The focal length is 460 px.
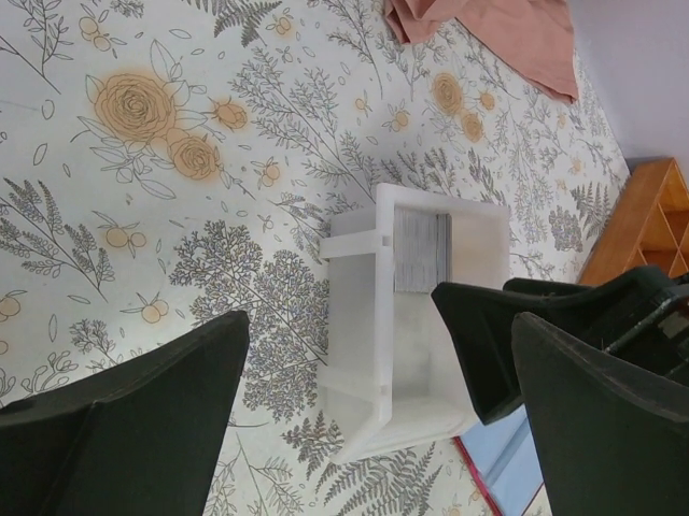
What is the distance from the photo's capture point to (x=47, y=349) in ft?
0.833

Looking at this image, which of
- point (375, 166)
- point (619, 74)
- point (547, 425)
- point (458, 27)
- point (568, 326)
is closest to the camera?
point (547, 425)

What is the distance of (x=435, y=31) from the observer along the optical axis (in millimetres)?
417

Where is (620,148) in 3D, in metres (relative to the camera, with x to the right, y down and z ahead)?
(0.377, -0.149, 0.596)

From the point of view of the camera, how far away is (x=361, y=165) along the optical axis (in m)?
0.365

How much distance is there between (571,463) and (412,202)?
0.207 m

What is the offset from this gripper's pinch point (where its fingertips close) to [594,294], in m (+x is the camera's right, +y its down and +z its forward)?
(0.085, -0.006, 0.022)

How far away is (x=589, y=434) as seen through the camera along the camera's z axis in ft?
0.297

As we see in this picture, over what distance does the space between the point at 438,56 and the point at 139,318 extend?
1.088 feet

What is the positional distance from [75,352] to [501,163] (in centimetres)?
38.8

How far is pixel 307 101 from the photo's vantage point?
343mm

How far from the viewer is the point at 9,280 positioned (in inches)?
9.74

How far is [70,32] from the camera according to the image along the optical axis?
10.54 inches

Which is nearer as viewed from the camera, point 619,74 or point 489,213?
point 489,213

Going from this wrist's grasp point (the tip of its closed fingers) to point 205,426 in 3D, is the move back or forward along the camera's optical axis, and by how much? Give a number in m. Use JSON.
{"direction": "back", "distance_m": 0.031}

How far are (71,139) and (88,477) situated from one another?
0.788 ft

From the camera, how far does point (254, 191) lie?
318 millimetres

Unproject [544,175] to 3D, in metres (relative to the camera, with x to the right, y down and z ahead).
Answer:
(0.222, -0.091, 0.494)

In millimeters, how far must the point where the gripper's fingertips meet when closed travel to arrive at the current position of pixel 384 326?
126

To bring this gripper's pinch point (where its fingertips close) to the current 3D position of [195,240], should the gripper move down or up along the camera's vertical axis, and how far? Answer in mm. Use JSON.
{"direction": "up", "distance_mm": 31}

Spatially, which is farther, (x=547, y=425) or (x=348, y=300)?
(x=348, y=300)

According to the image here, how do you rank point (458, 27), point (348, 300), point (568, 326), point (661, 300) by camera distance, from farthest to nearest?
point (458, 27)
point (348, 300)
point (568, 326)
point (661, 300)

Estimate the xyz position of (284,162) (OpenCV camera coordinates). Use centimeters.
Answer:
(-4.1, -6.7, 33.0)

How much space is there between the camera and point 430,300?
1.292ft

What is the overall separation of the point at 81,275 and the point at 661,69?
0.631 metres

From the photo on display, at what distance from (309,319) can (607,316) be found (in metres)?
0.209
